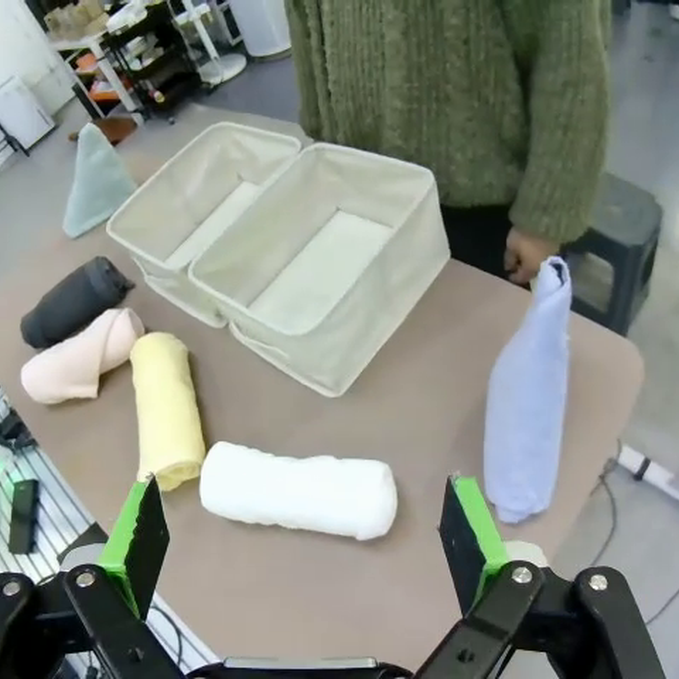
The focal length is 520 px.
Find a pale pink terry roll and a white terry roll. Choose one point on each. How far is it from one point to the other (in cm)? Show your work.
Pale pink terry roll: at (62, 374), depth ~ 73.9 cm
White terry roll: at (324, 494), depth ~ 51.0 cm
Difference across the image ~ 40.2 cm
Depth difference = 73.9 - 51.0 = 22.9 cm
Straight-line distance = sqrt(difference across the image**2 + depth difference**2) = sqrt(40.2**2 + 22.9**2) = 46.3 cm
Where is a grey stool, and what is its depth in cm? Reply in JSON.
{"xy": [623, 236], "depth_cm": 114.5}
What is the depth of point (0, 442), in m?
0.96
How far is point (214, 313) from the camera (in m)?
0.74
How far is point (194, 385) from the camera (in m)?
0.73
